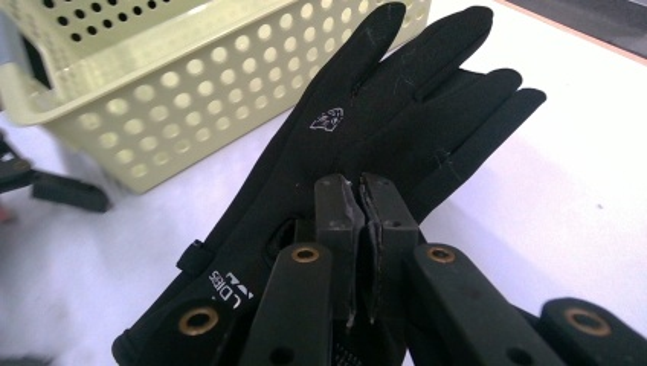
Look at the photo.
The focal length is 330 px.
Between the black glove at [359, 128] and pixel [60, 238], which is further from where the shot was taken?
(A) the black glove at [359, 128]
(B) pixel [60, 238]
B

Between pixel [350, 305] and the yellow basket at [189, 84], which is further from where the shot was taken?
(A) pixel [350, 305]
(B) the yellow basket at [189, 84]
B

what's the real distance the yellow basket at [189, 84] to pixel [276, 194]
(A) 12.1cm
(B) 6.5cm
A

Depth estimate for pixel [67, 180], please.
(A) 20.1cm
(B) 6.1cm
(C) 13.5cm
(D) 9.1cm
A

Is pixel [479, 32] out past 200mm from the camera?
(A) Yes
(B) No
B

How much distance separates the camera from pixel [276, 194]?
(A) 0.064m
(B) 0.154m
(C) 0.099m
C

